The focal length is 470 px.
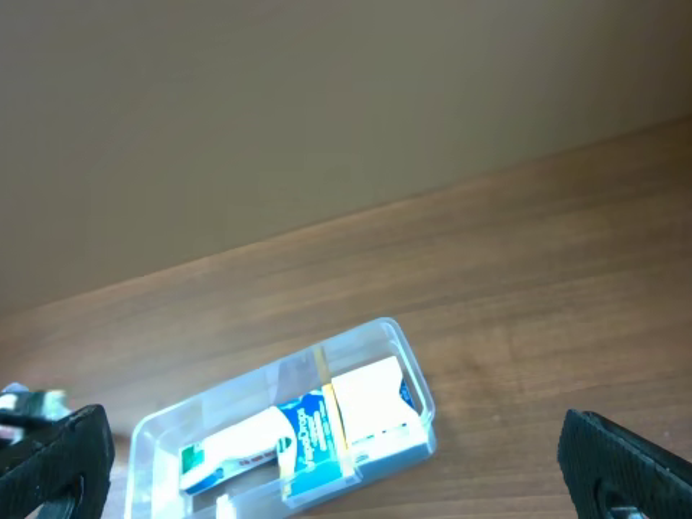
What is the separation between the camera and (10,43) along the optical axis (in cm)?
57.6

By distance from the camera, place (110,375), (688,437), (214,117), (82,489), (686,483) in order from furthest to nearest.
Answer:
(110,375)
(214,117)
(688,437)
(82,489)
(686,483)

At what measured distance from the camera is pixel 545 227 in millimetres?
648

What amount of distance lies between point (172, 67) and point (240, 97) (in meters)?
0.093

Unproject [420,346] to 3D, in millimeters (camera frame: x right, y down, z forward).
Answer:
(93, 109, 583)

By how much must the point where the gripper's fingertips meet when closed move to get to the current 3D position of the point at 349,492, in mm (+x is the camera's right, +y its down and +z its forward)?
(4, 210, 396)

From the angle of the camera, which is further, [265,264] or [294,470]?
[265,264]

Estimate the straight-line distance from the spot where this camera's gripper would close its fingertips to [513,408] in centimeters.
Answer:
45.5

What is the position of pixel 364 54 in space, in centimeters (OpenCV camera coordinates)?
(2.4, -26.9, 60.8)

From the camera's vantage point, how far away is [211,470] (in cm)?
51.9

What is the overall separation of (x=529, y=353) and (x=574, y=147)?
0.378 metres

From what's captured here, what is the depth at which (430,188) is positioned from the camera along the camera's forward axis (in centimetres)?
77.3

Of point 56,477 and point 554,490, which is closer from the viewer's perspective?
point 56,477

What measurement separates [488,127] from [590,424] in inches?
26.59

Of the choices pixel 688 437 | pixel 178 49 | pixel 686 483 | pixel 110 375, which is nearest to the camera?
pixel 686 483

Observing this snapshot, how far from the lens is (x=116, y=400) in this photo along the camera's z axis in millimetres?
689

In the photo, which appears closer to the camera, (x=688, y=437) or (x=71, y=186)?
(x=688, y=437)

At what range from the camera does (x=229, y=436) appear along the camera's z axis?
541 mm

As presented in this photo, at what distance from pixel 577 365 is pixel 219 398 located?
1.307 ft

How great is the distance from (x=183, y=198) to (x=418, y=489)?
0.555 meters

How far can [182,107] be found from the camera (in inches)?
25.53

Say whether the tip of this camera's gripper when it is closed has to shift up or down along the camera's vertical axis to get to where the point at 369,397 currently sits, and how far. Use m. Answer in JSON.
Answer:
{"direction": "down", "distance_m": 0.116}

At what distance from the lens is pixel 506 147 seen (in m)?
0.725

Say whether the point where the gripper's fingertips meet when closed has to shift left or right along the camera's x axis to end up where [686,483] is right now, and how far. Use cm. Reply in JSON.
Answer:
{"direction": "right", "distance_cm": 4.7}

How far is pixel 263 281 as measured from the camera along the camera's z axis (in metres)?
0.760

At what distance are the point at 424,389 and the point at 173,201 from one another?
525 millimetres

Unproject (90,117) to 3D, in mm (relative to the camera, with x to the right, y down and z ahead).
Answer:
(-358, -199, 652)
